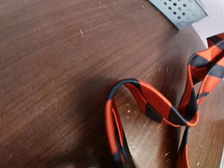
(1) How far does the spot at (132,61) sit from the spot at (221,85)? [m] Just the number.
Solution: 0.401
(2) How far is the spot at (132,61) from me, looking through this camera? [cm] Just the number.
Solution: 15.5
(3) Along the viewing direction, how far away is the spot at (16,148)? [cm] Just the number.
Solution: 7.1
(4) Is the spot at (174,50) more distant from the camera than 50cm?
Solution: no
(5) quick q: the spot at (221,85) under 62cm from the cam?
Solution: yes
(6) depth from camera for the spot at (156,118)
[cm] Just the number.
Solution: 12.9
